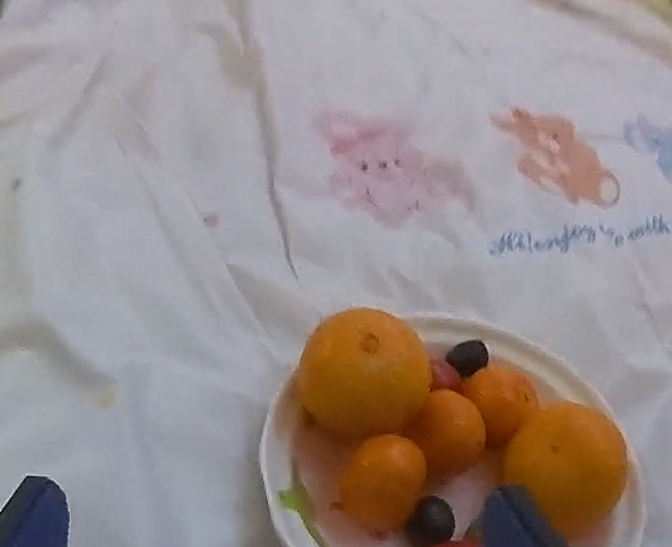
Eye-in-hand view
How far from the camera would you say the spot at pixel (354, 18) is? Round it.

The picture puts the spot at pixel (354, 18) at a depth of 68 centimeters.

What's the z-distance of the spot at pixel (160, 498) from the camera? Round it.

The spot at pixel (160, 498) is at a depth of 24 centimeters.

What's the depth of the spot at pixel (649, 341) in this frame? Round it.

The camera sees the spot at pixel (649, 341) at a depth of 38 centimeters.

